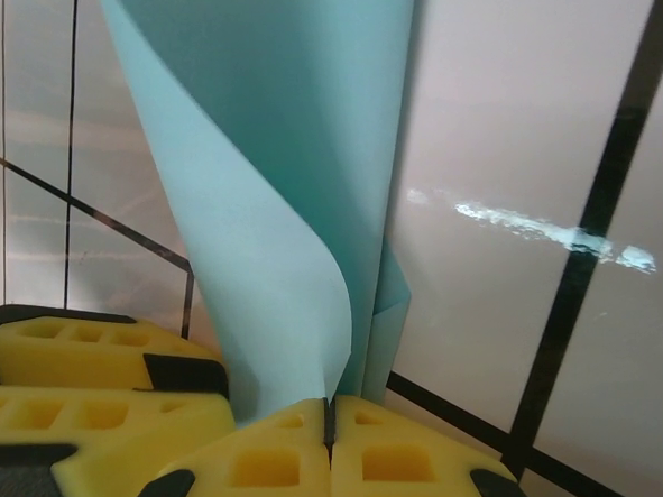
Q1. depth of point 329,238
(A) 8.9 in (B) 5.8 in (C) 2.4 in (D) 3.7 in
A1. (D) 3.7 in

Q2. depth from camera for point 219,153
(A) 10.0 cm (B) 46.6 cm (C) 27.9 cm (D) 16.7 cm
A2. (A) 10.0 cm

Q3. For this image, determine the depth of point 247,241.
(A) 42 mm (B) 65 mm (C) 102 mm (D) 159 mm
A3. (C) 102 mm

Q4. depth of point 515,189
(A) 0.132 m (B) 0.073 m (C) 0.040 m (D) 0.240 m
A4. (B) 0.073 m

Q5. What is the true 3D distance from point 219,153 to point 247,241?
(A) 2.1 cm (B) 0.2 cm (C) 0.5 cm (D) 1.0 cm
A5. (A) 2.1 cm

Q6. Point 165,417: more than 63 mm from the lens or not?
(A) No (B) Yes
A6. (B) Yes

